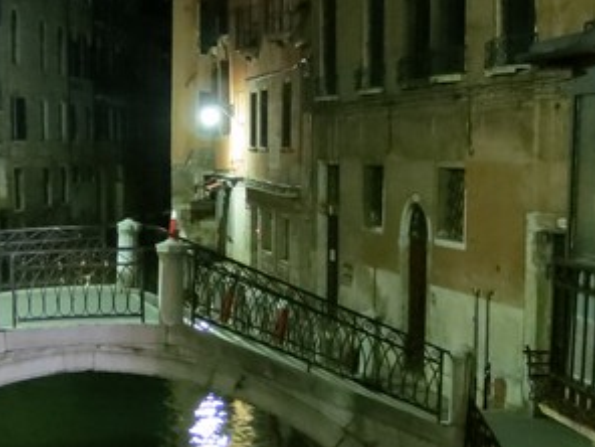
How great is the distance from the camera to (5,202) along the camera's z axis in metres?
35.9

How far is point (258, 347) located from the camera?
586 inches

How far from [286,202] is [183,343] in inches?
410

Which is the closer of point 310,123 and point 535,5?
point 535,5

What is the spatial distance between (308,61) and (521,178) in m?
8.62

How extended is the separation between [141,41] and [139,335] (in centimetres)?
3913

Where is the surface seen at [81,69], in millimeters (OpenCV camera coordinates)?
(-8233, -5894, 42636)

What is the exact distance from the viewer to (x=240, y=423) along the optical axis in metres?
20.3

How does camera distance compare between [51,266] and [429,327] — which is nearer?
[51,266]

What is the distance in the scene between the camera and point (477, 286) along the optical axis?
53.3 feet

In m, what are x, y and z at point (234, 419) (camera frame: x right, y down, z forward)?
(-1.15, 3.61, 20.57)

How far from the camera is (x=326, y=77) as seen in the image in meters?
22.0

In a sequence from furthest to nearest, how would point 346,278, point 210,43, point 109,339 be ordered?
point 210,43 > point 346,278 > point 109,339

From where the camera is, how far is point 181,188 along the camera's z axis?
33774 mm

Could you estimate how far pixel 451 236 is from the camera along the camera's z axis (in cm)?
1721

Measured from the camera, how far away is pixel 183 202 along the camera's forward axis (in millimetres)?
33409

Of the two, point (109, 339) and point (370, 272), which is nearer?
point (109, 339)

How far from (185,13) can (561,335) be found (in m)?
28.1

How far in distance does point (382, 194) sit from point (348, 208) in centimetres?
130

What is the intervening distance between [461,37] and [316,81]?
18.5 ft

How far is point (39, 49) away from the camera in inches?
1510

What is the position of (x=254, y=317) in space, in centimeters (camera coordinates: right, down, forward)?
(-63, 137, 1649)

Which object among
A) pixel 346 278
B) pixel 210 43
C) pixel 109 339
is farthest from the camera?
pixel 210 43
